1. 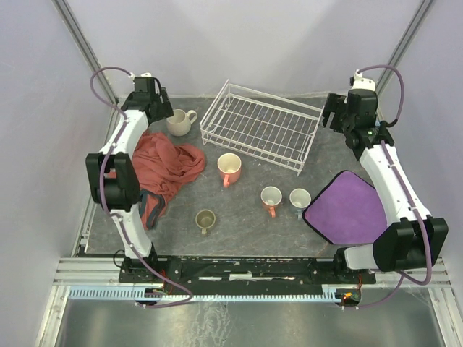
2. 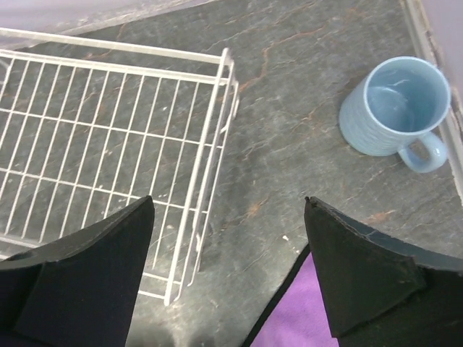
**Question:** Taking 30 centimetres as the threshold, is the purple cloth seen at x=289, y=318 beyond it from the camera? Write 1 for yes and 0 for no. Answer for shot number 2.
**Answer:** 1

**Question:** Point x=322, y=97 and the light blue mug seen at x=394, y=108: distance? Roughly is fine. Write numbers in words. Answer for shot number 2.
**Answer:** ten centimetres

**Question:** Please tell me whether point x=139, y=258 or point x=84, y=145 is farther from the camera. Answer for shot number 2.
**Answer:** point x=84, y=145

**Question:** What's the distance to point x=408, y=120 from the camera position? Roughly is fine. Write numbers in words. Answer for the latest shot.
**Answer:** thirty-seven centimetres

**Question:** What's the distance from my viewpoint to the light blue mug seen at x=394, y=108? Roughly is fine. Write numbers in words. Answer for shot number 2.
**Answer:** thirty-eight centimetres

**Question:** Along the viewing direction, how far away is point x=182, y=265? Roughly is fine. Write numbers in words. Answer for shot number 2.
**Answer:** thirty-nine centimetres

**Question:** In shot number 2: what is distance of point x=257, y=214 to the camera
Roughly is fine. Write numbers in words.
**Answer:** thirty-nine centimetres

